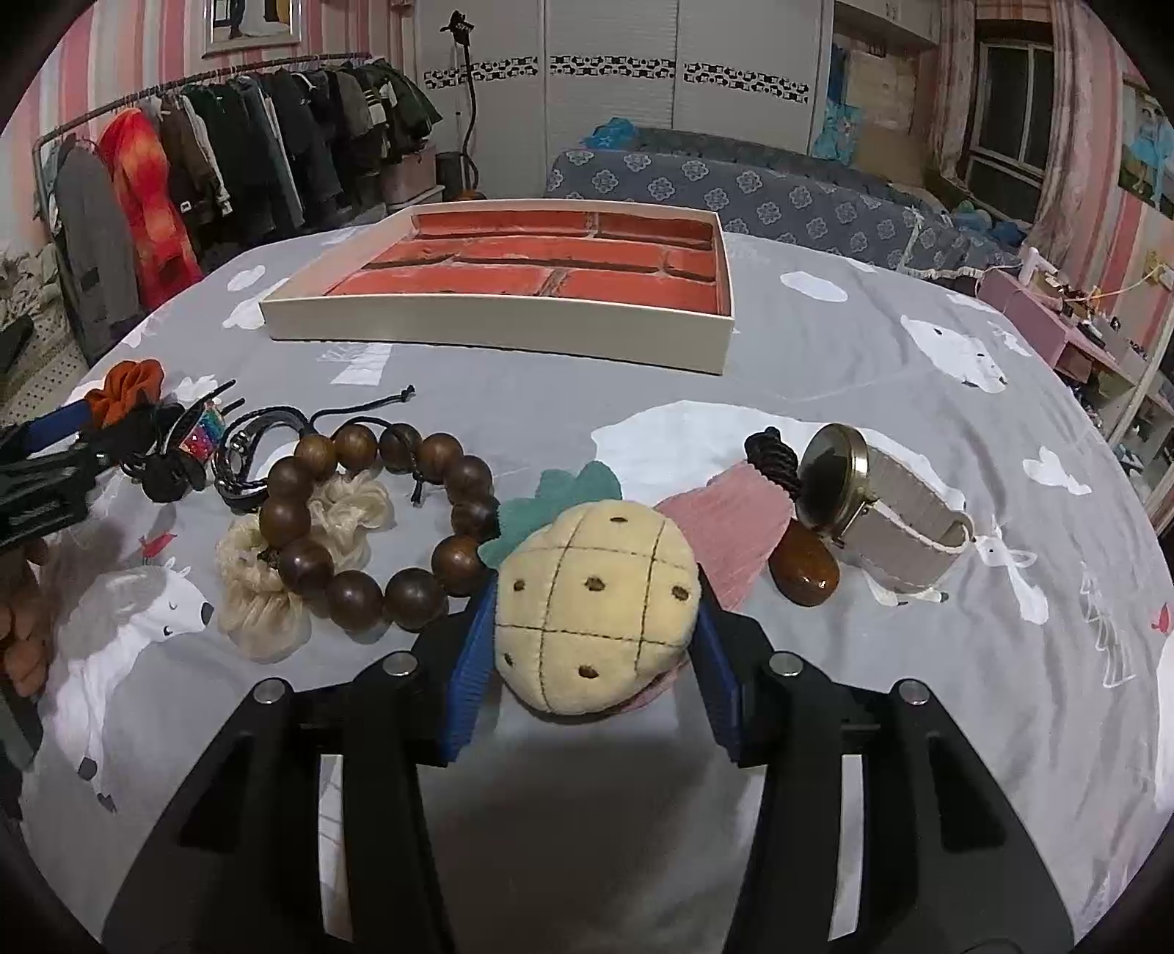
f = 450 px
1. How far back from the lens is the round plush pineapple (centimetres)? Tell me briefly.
Depth: 9.9 centimetres.
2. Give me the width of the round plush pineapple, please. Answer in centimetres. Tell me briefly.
Just about 4.6 centimetres.
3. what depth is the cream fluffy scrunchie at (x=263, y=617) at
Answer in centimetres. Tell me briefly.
Estimated at 11.7 centimetres.
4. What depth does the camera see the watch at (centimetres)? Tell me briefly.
Roughly 13.4 centimetres.
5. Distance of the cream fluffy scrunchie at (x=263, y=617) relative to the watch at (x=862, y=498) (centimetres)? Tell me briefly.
20.7 centimetres or so.
